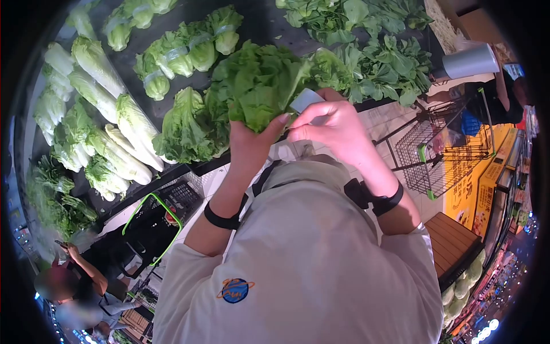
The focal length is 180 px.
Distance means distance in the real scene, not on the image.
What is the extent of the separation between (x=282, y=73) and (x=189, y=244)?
0.360 m

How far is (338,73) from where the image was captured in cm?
41.4

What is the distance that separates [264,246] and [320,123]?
20.6cm

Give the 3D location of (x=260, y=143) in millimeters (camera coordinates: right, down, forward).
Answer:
(-24, -58, 282)

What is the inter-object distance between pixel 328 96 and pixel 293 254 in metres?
0.243

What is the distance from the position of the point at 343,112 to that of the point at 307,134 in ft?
0.199

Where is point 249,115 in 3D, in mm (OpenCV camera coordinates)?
(-40, -97, 259)

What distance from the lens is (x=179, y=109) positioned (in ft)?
1.377

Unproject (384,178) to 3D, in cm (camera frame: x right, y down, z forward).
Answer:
(15.8, 0.0, 22.2)

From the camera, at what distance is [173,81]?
46.1cm

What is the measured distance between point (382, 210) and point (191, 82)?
621 millimetres

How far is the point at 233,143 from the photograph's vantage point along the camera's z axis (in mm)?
288

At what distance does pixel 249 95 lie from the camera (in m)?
0.226

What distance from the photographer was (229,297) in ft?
0.584

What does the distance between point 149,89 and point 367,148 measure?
0.605 m

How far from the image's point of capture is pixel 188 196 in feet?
4.615

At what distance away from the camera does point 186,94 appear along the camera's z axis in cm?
42.8

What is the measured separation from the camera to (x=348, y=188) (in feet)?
1.022
